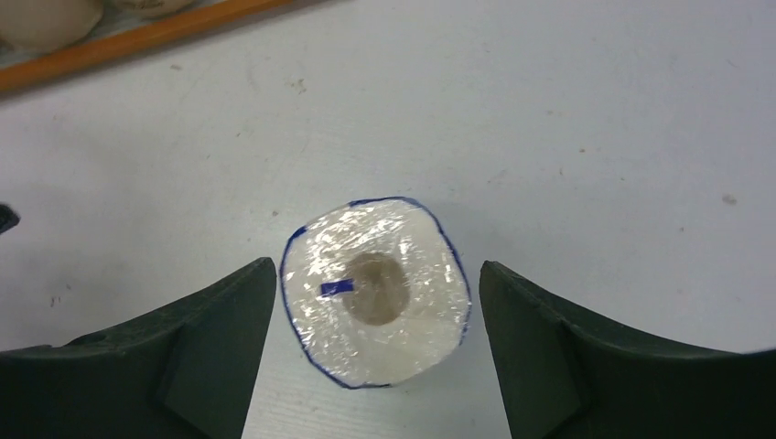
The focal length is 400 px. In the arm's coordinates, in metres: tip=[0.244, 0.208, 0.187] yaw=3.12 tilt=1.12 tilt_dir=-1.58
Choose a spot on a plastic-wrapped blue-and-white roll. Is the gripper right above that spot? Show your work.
Plastic-wrapped blue-and-white roll: at (375, 291)
Going straight down, the gripper lands at: (380, 283)
Error right in the image ≈ -0.003 m
Error up in the image ≈ -0.004 m
Image right, in the arm's axes = (cos(yaw), sin(yaw)) = (cos(3.12), sin(3.12)) = (-1.000, 0.022)
Image up, in the arm's axes = (-sin(yaw), cos(yaw)) = (-0.022, -1.000)
Move = error right * image right + error up * image up = -0.003 * (-1.000, 0.022) + (-0.004) * (-0.022, -1.000) = (0.003, 0.004) m
New position = tip + move = (0.244, 0.208) + (0.003, 0.004) = (0.247, 0.212) m
Distance to move = sqrt(0.003^2 + 0.004^2) = 0.005 m
Lined up (within 0.02 m)? 0.005 < 0.02, so yes
